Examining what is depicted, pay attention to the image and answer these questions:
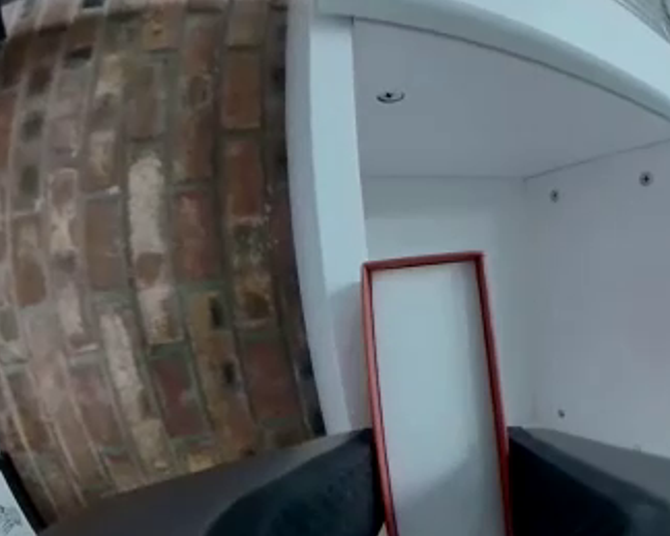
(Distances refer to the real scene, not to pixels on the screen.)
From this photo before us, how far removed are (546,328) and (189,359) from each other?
475 mm

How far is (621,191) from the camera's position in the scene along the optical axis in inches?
9.29

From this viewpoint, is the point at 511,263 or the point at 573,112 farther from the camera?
the point at 511,263

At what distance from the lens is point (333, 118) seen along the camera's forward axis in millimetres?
103

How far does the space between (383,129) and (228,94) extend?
0.275 m

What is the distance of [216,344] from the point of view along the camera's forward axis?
39.2cm

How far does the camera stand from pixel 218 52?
382 millimetres

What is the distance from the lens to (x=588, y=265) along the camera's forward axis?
0.954 ft

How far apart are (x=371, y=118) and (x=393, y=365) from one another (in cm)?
16.1

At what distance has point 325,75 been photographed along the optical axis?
0.334 ft

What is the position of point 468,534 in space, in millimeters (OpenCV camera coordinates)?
(34, 82, 71)

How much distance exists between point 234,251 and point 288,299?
0.086 metres

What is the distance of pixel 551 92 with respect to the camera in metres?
0.138

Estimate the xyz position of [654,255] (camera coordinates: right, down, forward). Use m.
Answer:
(0.309, -0.016, 0.205)

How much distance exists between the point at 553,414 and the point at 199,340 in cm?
49.8

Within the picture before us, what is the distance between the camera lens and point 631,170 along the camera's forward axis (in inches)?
8.66

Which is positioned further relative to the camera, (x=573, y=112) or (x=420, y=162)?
(x=420, y=162)

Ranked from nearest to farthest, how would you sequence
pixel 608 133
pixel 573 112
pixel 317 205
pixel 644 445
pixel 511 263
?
pixel 317 205 → pixel 573 112 → pixel 608 133 → pixel 644 445 → pixel 511 263

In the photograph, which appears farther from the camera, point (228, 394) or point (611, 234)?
point (228, 394)

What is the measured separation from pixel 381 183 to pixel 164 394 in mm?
370

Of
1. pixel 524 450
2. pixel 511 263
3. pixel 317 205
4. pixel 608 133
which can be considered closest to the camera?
pixel 524 450

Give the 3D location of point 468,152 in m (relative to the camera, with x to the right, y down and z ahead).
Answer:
(0.119, -0.112, 0.266)

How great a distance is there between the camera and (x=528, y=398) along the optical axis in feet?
1.276
